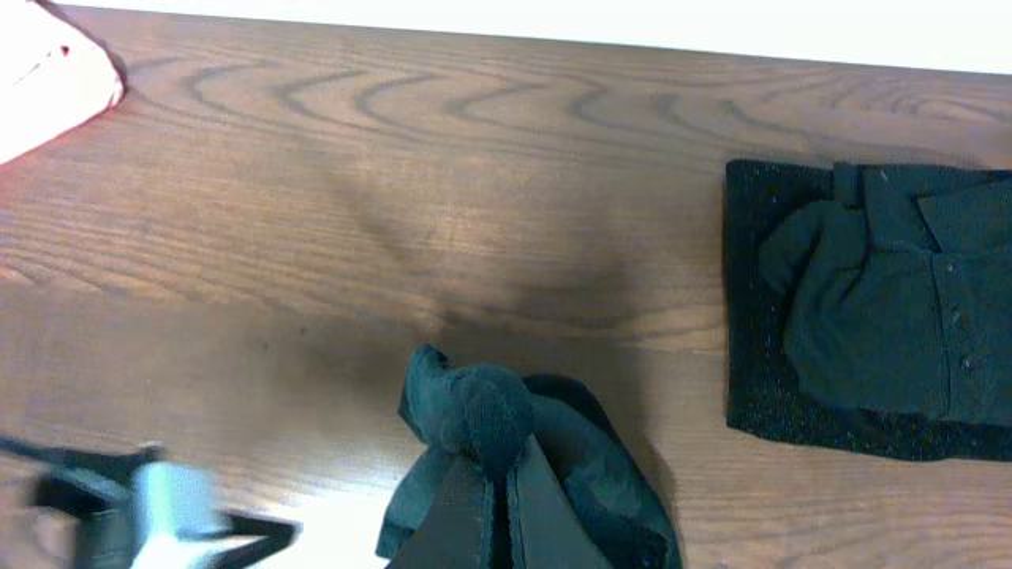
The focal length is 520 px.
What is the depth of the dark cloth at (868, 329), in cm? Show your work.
Actual size: about 24.8 cm
Opposite edges: (868, 166), (868, 452)
Apparent size = 452 - 166 = 286 px
Depth = focal length * actual size / apparent size = 520 * 24.8 / 286 = 45.1 cm
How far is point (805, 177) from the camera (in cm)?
47.8
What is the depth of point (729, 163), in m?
0.515
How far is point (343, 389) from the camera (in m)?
0.486
